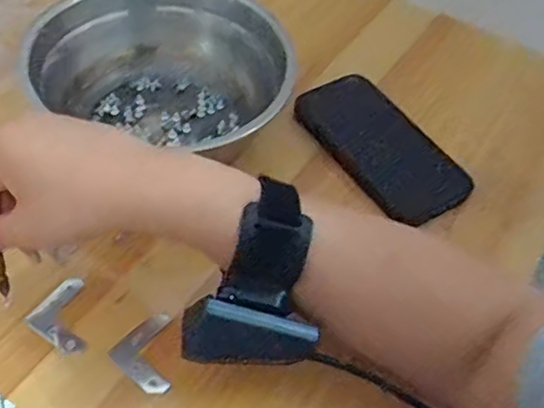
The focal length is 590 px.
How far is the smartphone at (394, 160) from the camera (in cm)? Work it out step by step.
Edges: (319, 86), (446, 213)
Physical span across the line of sight: about 14.1 cm
Span in the image = sqrt((446 - 319)^2 + (213 - 86)^2) = 180 px
Distance = focal length * physical span / span in the image = 590 * 14.1 / 180 = 46.2 cm
